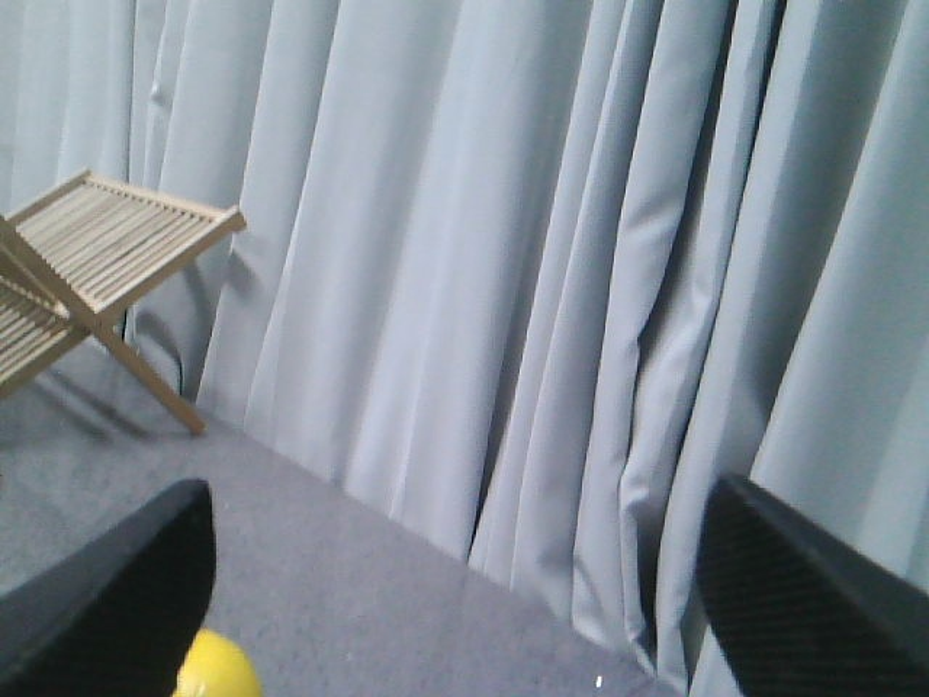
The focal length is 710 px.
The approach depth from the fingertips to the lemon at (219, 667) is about 16.9 cm.
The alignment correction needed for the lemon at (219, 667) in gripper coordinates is 11.8 cm to the left and 20.0 cm down.
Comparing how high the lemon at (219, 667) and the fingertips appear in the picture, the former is lower.
